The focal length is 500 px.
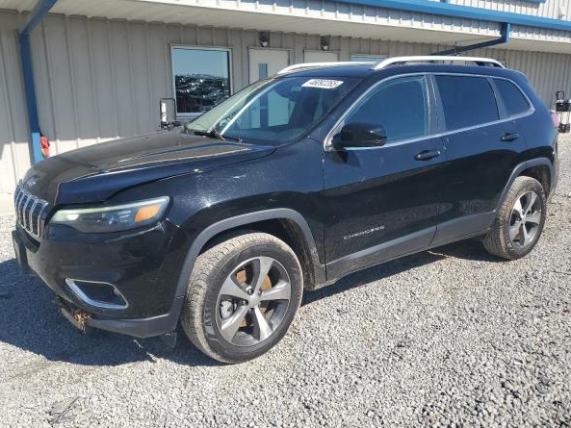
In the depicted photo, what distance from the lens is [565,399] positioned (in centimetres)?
265

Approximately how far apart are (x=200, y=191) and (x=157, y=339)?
1.22 metres

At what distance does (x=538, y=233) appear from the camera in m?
4.83

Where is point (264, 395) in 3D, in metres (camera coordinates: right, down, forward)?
(-0.12, 1.01, 2.75)

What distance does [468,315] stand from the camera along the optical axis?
363 cm

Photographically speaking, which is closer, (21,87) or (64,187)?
(64,187)

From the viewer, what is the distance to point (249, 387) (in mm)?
2832

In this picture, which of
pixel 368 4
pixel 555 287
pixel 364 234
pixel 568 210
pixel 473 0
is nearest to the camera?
pixel 364 234

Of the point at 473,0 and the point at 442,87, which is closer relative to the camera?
the point at 442,87

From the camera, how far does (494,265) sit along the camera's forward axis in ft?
15.1

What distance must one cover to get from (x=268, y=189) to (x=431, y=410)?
151cm

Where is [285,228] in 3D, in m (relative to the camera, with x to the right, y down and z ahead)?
(0.00, 0.09, 3.20)

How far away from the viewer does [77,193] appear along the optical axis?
273 centimetres

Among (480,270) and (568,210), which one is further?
(568,210)

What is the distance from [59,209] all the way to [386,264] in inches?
117

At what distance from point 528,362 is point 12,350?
10.7 feet

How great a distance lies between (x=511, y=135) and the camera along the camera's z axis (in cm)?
436

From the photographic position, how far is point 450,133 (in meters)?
3.93

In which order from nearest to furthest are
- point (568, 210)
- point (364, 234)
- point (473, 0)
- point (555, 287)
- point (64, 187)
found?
point (64, 187), point (364, 234), point (555, 287), point (568, 210), point (473, 0)

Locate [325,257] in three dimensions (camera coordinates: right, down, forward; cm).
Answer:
(27, 29, 332)

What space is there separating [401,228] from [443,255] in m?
1.45

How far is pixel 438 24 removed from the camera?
987cm

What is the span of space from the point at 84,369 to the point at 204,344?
2.57ft
